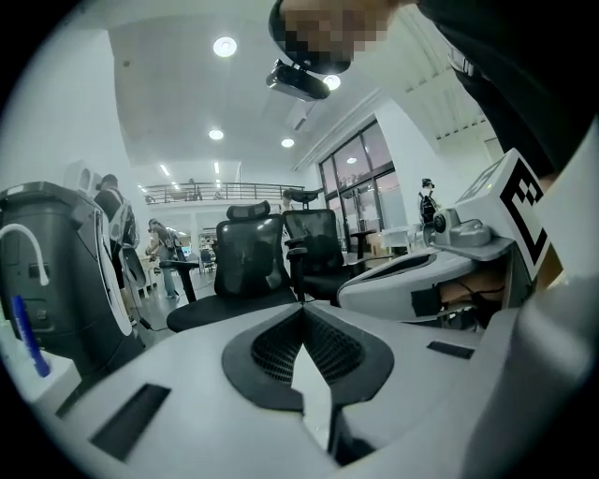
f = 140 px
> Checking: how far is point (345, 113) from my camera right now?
about 3.81 meters
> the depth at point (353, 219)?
about 5.32 meters
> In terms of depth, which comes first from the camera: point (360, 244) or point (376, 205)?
point (360, 244)
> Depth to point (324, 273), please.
about 1.10 meters
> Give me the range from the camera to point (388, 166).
about 3.70 meters
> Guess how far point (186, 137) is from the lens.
about 3.81 meters
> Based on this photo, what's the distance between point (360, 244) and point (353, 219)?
about 4.55 meters
